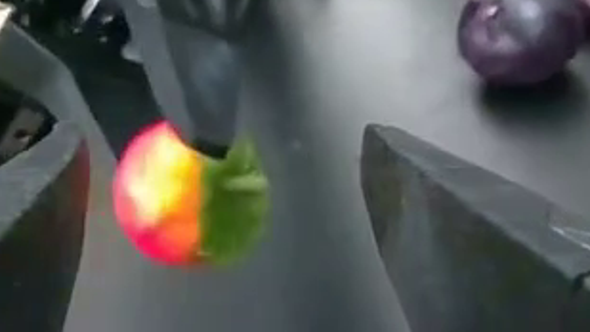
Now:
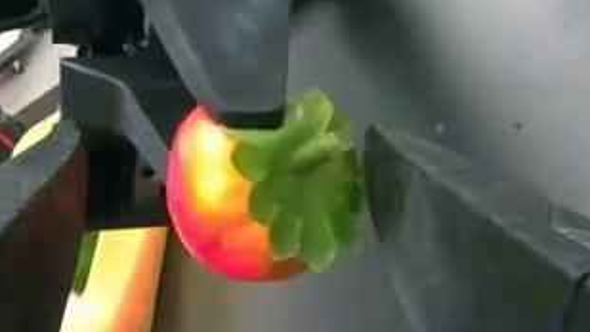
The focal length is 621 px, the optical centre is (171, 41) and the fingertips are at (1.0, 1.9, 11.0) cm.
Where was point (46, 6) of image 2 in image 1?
out of view
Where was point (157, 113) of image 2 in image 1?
[93, 103]
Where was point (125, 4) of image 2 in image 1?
out of view
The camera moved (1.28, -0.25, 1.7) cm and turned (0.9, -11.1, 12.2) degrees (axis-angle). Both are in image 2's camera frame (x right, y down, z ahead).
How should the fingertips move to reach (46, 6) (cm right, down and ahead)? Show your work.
In image 1: out of view, so can't triangulate
Depth by eye ≈ 17.6 cm
Right of the camera = (x - centre x) * depth / focal length = (46 - 171) * 17.6 / 621 = -3.5 cm
Down from the camera = (y - centre y) * depth / focal length = (6 - 41) * 17.6 / 621 = -1.0 cm
From the fingertips = (right, down, depth) - fingertips = (-3.5, -1.0, 17.6) - (1.0, 1.9, 11.0) = (-4.5, -2.9, 6.6) cm
Between the fingers? no
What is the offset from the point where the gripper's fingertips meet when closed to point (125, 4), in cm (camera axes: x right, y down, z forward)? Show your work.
In image 1: out of view, so can't triangulate
Depth by eye ≈ 18.2 cm
Right of the camera = (x - centre x) * depth / focal length = (125 - 171) * 18.2 / 621 = -1.3 cm
Down from the camera = (y - centre y) * depth / focal length = (4 - 41) * 18.2 / 621 = -1.1 cm
From the fingertips = (right, down, depth) - fingertips = (-1.3, -1.1, 18.2) - (1.0, 1.9, 11.0) = (-2.3, -3.0, 7.2) cm
Between the fingers? no
